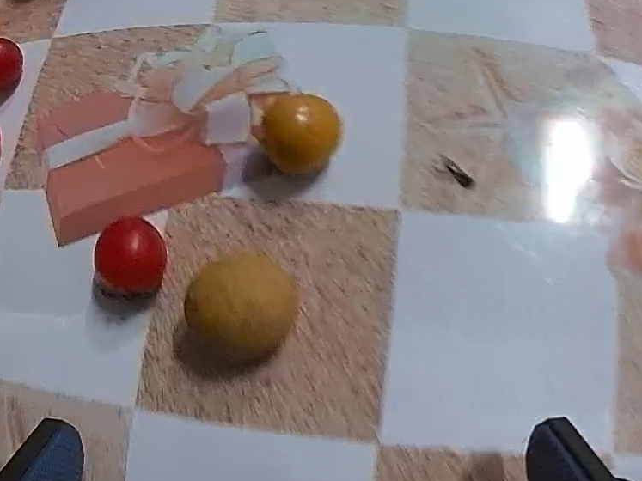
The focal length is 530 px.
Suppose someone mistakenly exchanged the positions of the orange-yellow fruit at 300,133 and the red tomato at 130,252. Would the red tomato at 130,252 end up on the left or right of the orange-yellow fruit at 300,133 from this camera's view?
Right.

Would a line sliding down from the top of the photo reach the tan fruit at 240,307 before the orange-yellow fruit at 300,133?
No.

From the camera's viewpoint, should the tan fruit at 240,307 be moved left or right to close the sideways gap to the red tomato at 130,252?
Left.

